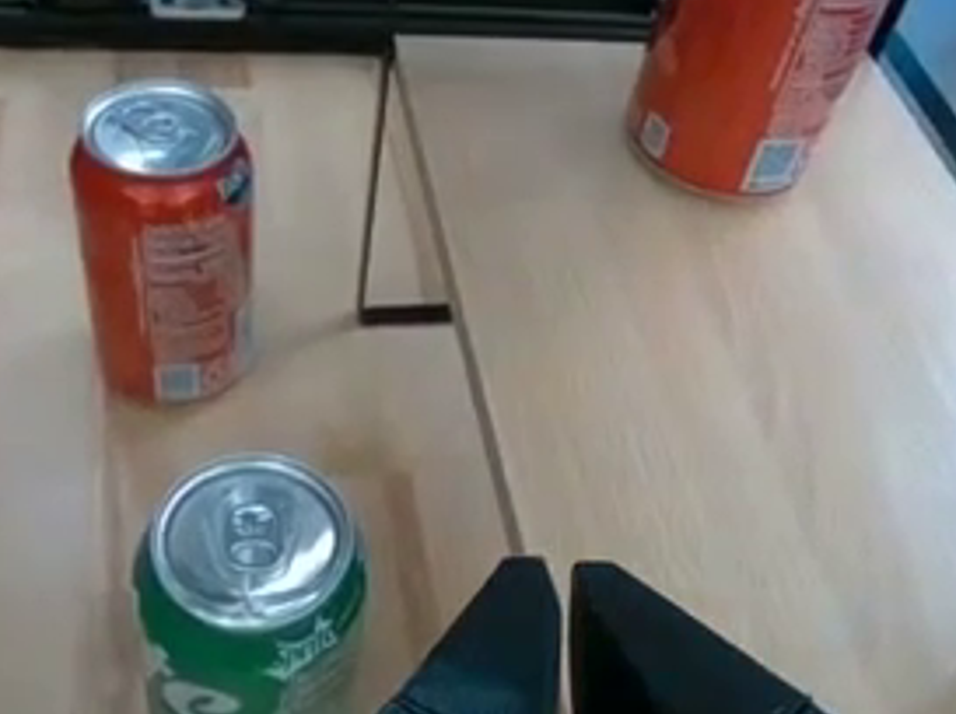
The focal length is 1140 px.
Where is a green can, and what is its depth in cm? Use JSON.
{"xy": [253, 554], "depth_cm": 29.5}
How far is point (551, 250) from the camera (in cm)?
35.6
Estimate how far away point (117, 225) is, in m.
0.399
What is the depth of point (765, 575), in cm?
28.9
